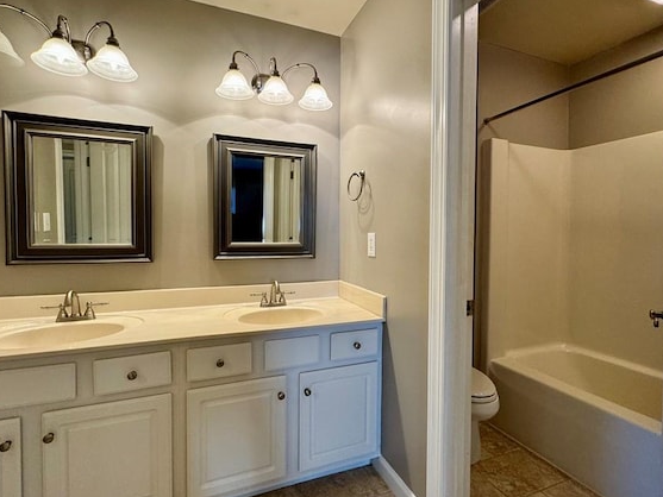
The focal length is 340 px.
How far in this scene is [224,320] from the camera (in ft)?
5.19

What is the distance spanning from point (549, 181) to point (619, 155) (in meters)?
0.41

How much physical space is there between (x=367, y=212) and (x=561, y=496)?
5.33ft

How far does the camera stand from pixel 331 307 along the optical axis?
1888 mm

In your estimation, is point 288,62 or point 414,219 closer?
point 414,219

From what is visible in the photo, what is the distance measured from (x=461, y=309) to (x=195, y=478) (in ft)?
4.14

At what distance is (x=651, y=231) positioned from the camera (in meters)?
2.09

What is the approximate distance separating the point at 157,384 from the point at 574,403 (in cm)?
195

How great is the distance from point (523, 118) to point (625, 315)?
1485 mm

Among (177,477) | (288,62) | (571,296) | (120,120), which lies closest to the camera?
(177,477)

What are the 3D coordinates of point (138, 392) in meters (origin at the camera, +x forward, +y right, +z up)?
(1.30, -0.74, -0.56)

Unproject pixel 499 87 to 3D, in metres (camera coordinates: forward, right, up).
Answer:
(2.31, 1.16, 1.12)

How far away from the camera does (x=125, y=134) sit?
1.64m

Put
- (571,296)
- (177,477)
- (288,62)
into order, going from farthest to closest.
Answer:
1. (571,296)
2. (288,62)
3. (177,477)

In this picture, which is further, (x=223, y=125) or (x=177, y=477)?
(x=223, y=125)

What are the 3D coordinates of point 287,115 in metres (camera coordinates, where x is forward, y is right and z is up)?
(1.96, -0.26, 0.78)

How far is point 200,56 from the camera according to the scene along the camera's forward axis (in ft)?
5.87

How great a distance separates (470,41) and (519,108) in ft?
3.87

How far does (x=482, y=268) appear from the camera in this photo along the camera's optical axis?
2267 mm

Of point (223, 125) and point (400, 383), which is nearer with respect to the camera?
point (400, 383)

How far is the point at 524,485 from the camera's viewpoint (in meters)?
1.67

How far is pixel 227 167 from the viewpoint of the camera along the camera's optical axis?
5.98 ft

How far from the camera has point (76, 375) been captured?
1.22 metres
